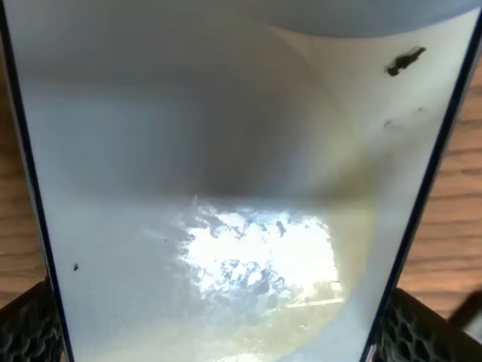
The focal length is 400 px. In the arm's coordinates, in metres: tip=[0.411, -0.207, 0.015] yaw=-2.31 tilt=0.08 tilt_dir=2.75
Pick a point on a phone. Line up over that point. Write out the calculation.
Phone: pixel (237, 76)
Spot straight below the gripper: (226, 305)
Error right in the image: about 0.003 m
Error up in the image: about 0.055 m
Image right, in the arm's axes = (cos(yaw), sin(yaw)) = (cos(-2.31), sin(-2.31)) = (-0.674, -0.739)
Image up, in the arm's axes = (-sin(yaw), cos(yaw)) = (0.739, -0.674)
Move = error right * image right + error up * image up = 0.003 * (-0.674, -0.739) + 0.055 * (0.739, -0.674) = (0.039, -0.039) m
Target = tip + move = (0.411, -0.207) + (0.039, -0.039) = (0.450, -0.246) m
Distance to move = sqrt(0.039^2 + (-0.039)^2) = 0.055 m
Lined up already (within 0.02 m)? 0.055 >= 0.02, so no
